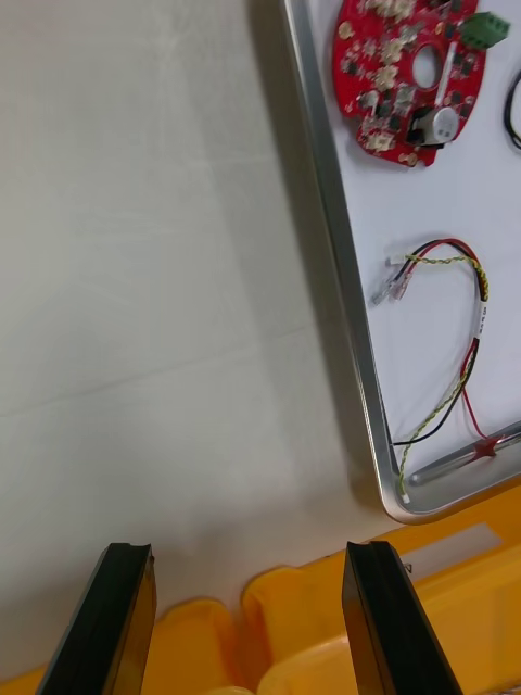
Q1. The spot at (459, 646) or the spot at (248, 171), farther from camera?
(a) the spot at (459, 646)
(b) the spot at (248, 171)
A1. a

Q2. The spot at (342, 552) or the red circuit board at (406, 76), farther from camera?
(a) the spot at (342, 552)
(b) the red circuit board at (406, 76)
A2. a

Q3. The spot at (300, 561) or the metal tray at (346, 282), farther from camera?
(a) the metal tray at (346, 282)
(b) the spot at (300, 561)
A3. b

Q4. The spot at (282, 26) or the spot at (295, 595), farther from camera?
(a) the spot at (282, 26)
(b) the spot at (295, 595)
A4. b

